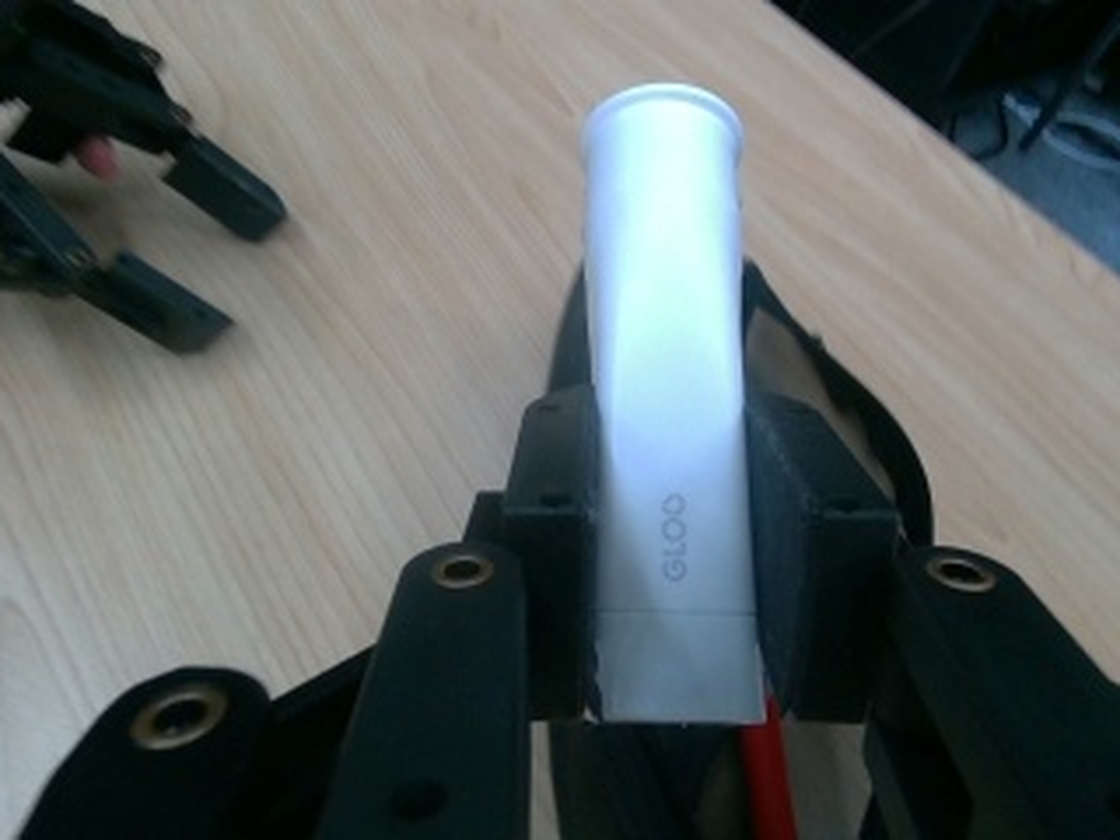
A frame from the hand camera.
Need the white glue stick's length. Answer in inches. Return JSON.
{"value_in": 3.4}
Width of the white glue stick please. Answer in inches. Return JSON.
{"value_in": 0.7}
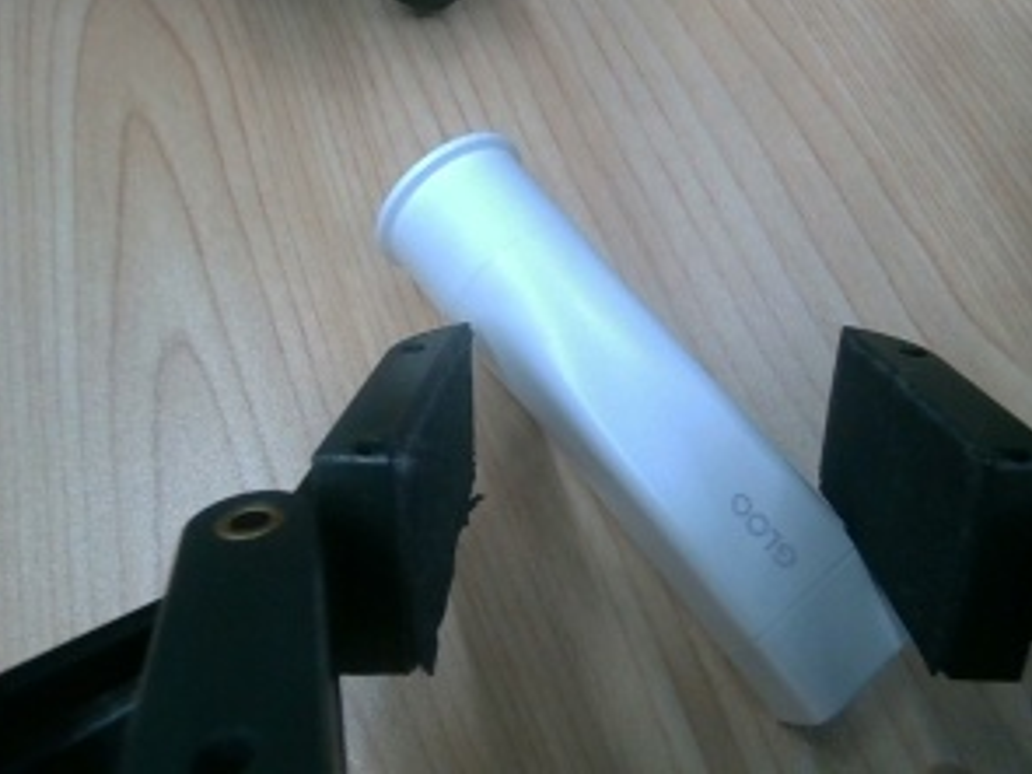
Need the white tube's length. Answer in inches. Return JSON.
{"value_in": 3.5}
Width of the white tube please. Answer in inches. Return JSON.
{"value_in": 0.8}
